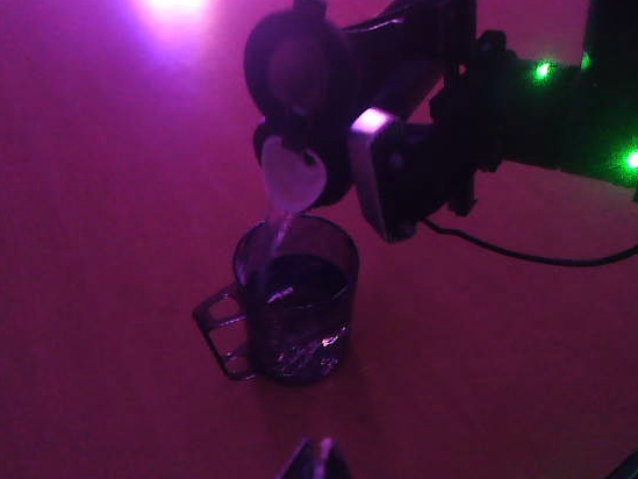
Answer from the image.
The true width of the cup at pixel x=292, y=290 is 8.1 centimetres.
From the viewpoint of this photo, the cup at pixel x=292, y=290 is 34.7 centimetres away.
